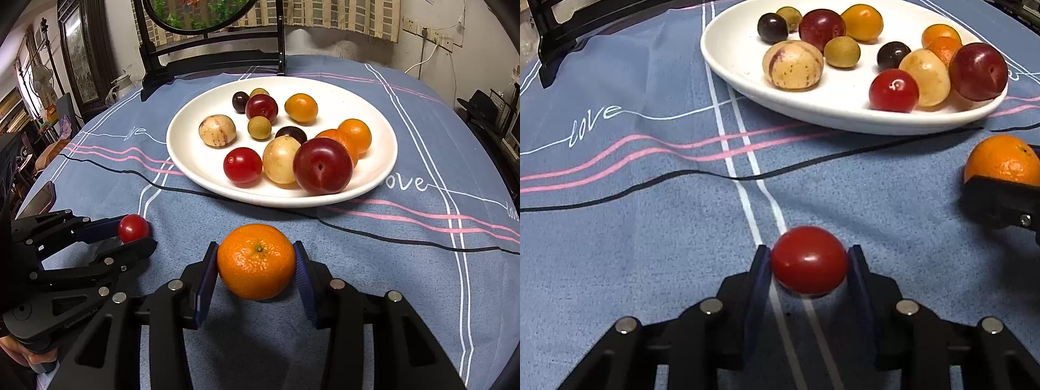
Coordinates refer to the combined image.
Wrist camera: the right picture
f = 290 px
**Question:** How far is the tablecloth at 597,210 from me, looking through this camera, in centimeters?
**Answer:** around 14 cm

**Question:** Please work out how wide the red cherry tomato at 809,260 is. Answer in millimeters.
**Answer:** around 30 mm

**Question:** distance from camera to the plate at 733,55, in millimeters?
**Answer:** around 213 mm

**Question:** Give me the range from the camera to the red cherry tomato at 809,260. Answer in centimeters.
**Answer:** around 10 cm

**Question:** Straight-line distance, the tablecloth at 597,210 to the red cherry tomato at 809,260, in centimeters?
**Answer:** around 13 cm

